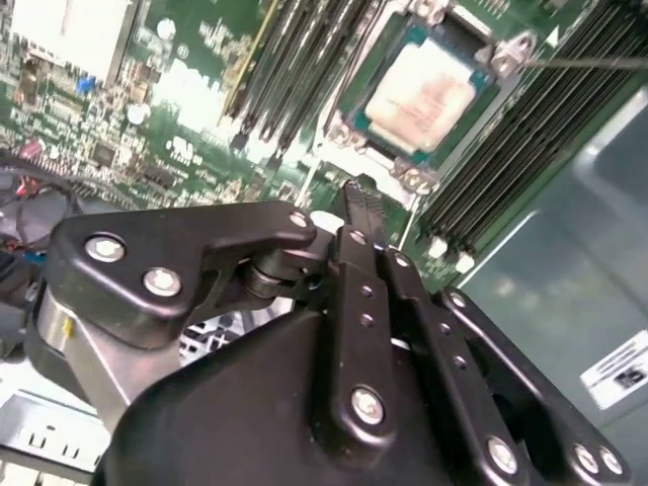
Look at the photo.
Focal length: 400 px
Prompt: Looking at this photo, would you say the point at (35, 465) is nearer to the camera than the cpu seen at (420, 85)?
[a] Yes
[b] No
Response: b

